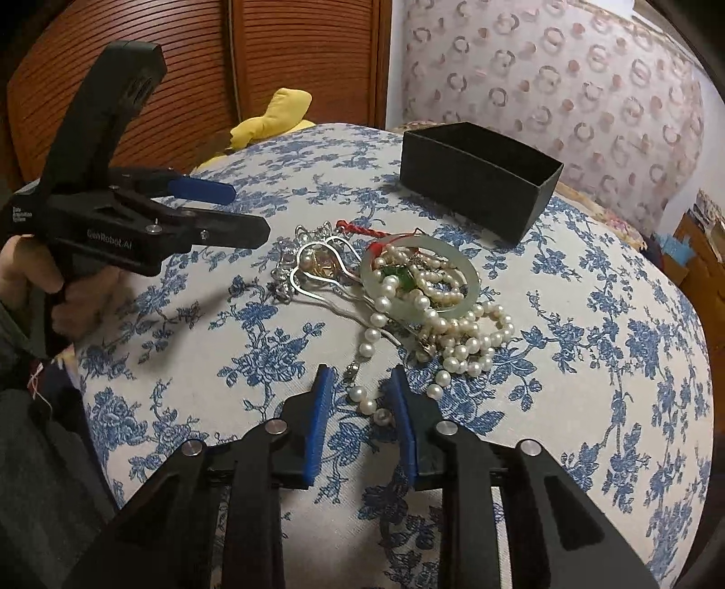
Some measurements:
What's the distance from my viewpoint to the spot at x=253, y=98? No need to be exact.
Approx. 67 centimetres
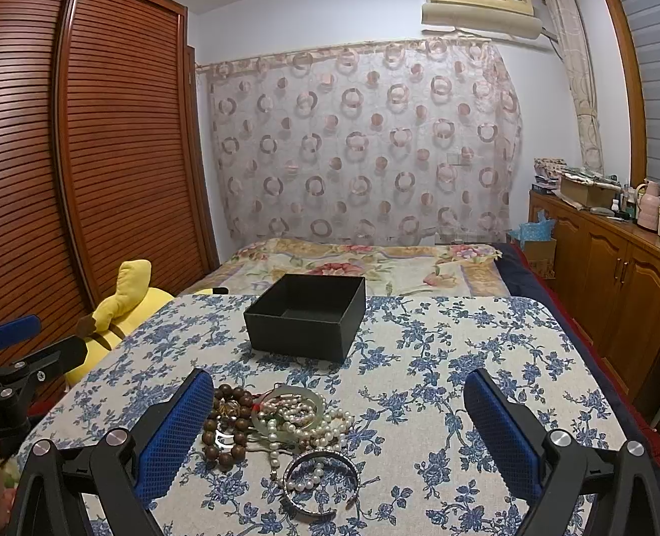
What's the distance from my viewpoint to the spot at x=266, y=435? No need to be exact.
Approx. 25 centimetres
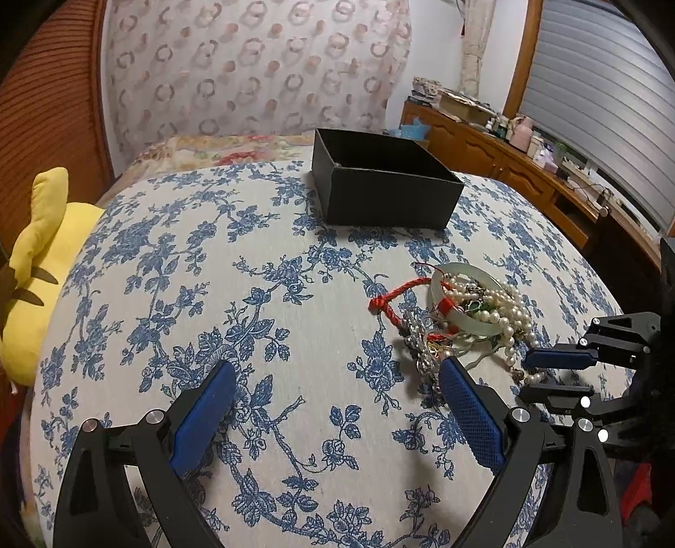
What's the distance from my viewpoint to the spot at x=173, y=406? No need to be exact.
Approx. 7 centimetres
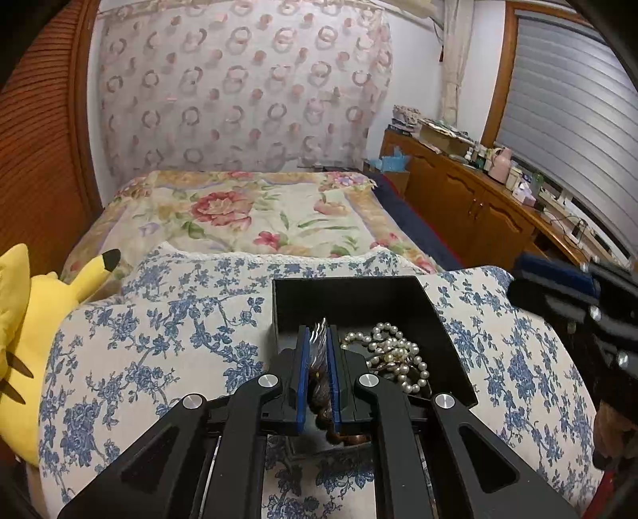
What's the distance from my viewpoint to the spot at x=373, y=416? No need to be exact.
Approx. 7 centimetres
